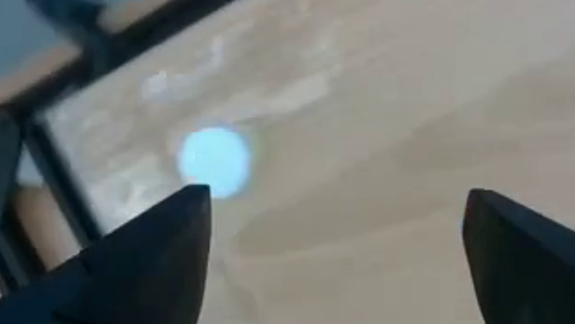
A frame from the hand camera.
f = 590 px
What's the camera depth reading for the point at 268,4?
267 millimeters
Need depth of the point at 2,212 from the camera.
321 millimeters
Based on this photo, what's the distance between the point at 2,212 and the point at 219,69?
151 millimeters
distance from the point at 98,38 to the point at 134,91?
37 millimeters
